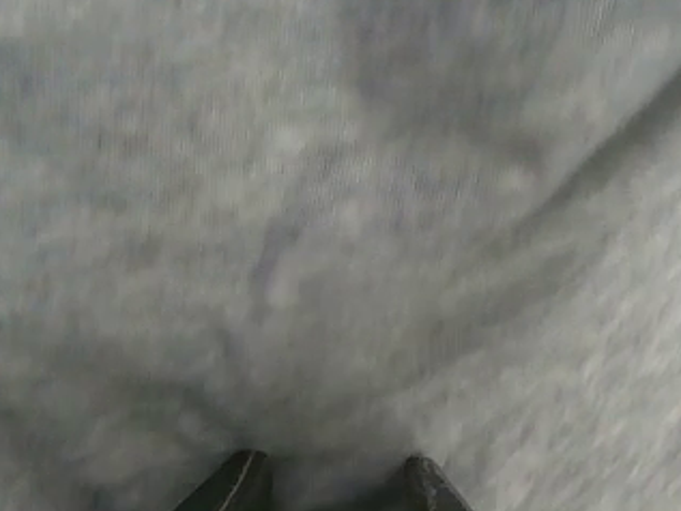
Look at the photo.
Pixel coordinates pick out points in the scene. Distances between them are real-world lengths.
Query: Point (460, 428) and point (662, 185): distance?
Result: About 6.3 centimetres.
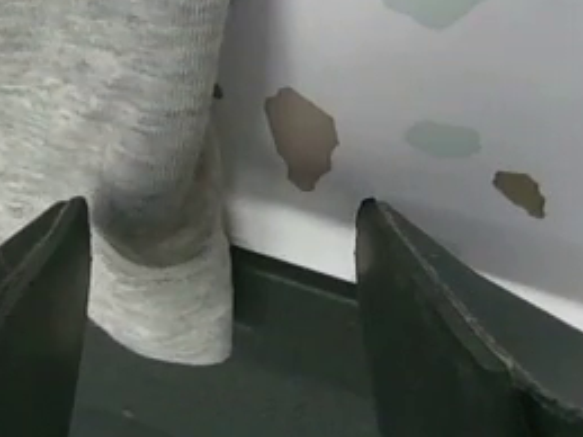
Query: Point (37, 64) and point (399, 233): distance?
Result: About 6.4 centimetres.
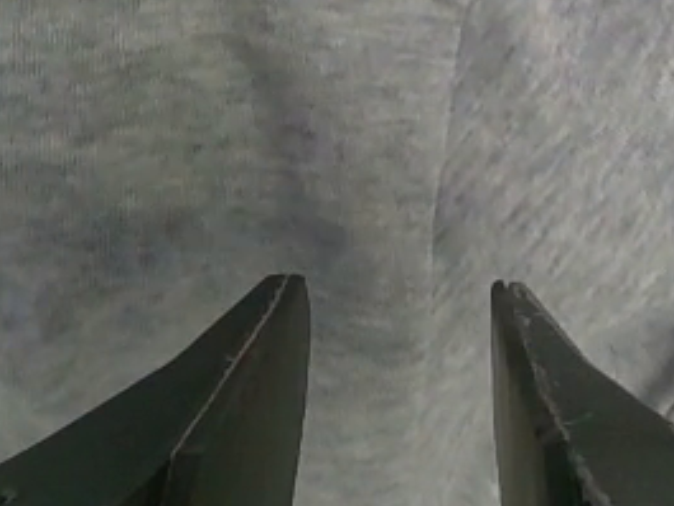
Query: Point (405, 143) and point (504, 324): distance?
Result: About 5.2 centimetres.
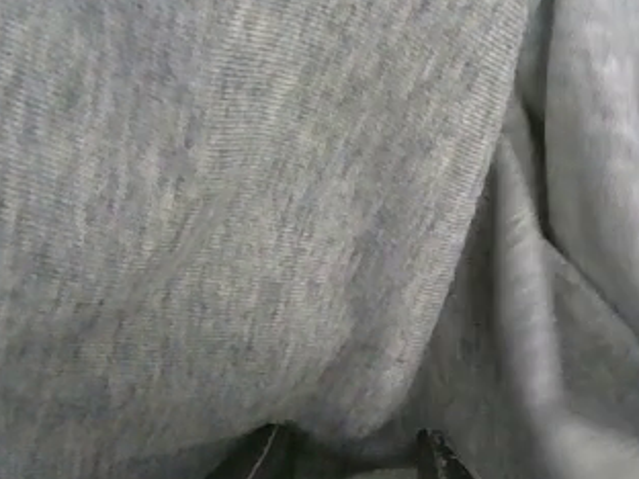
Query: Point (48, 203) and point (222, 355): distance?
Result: About 3.3 centimetres.
